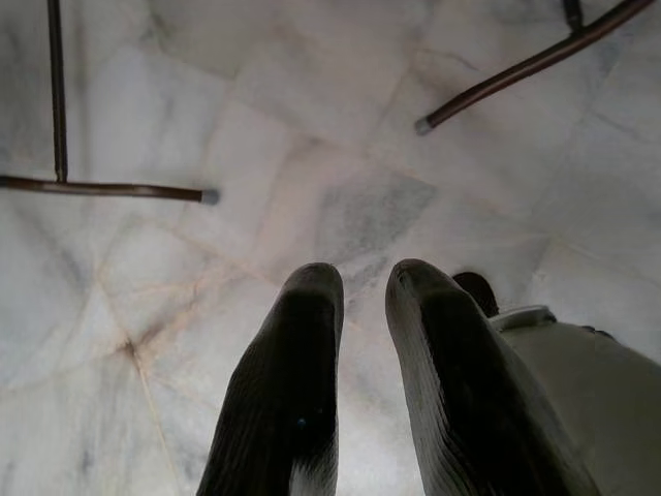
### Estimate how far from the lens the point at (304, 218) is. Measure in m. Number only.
0.712

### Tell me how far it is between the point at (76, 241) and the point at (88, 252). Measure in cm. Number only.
3.8

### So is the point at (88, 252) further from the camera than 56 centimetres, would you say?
Yep.

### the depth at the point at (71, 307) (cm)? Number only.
80.5

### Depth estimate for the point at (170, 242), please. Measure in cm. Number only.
76.7

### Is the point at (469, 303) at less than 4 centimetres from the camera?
Nope.

